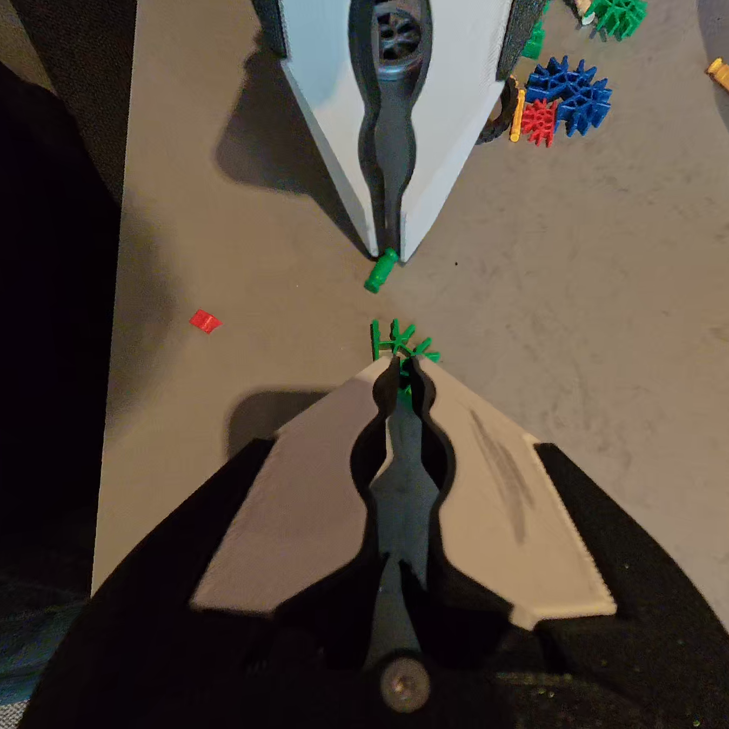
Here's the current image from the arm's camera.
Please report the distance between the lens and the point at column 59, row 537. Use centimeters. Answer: Its depth is about 22.6 centimeters.
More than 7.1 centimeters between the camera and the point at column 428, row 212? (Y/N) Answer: Y
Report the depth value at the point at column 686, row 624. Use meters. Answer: Approximately 0.054 meters.
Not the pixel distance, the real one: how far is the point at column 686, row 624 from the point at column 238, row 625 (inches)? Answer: ~2.5 inches
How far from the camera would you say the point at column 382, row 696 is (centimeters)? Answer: Roughly 4.7 centimeters from the viewpoint.
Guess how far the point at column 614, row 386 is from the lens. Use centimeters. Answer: Its depth is about 15.7 centimeters.
